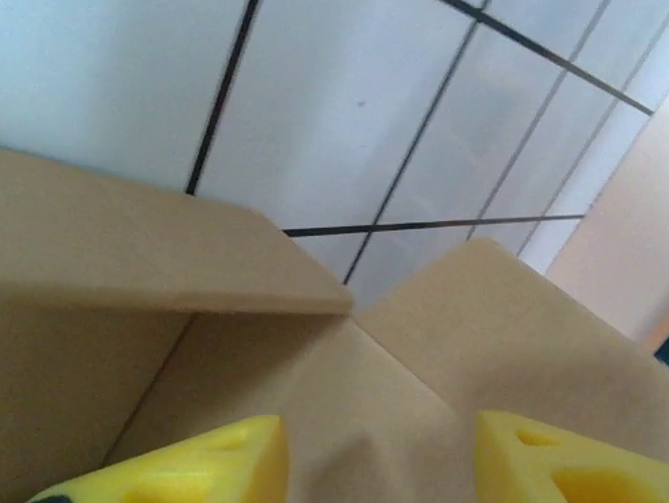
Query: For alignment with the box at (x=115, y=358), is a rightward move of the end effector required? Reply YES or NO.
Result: NO.
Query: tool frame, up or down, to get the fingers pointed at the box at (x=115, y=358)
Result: Down.
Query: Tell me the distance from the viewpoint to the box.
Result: Approximately 7.1 in.
